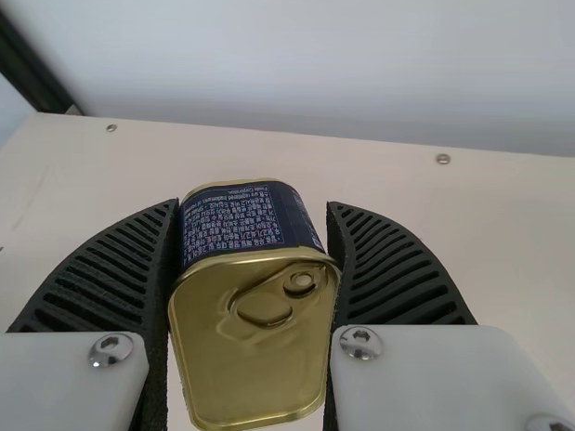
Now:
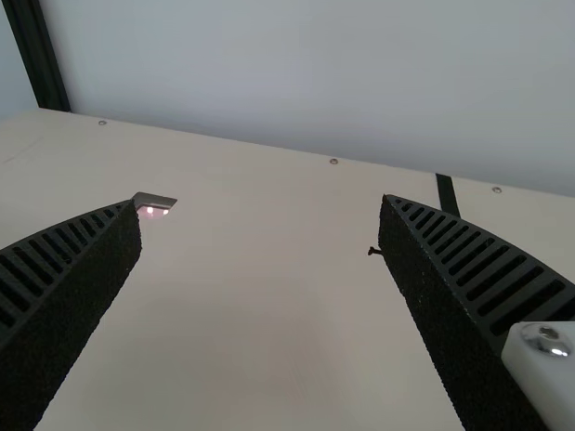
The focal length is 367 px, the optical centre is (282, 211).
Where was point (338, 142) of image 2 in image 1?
[441, 110]
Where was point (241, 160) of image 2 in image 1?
[300, 176]
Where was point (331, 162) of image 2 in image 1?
[438, 160]
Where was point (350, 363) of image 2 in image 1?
out of view
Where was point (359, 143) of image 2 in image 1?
[476, 109]
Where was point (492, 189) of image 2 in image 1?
out of view
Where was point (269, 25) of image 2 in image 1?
out of view
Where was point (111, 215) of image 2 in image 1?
on the gripper
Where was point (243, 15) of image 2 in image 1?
out of view
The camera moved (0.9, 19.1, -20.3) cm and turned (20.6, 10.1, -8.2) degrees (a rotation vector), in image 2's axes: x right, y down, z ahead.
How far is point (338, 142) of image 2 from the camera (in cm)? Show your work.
Same point in image 1: (441, 110)
Lens distortion: small
Corrected for the turn = (441, 110) rotated by (-20.6, -10.1, 8.2) degrees = (369, 264)
Shift in y = 264 - 142 = 122 px
Pixels from centre = 264 - 211 = 53 px
Depth = (focal length * move down - pixels from centre * move ahead) / shift = (367 * 19.1 - 53 * (-20.3)) / 122 = (7009.7 - (-1075.9)) / 122 = 8085.6 / 122 = 66.3 cm
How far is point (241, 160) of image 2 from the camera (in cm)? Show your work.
Same point in image 1: (300, 176)
Lens distortion: small
Corrected for the turn = (300, 176) rotated by (-20.6, -10.1, 8.2) degrees = (229, 309)
Shift in y = 309 - 160 = 149 px
Pixels from centre = 309 - 211 = 98 px
Depth = (focal length * move down - pixels from centre * move ahead) / shift = (367 * 19.1 - 98 * (-20.3)) / 149 = (7009.7 - (-1989.4)) / 149 = 8999.1 / 149 = 60.4 cm
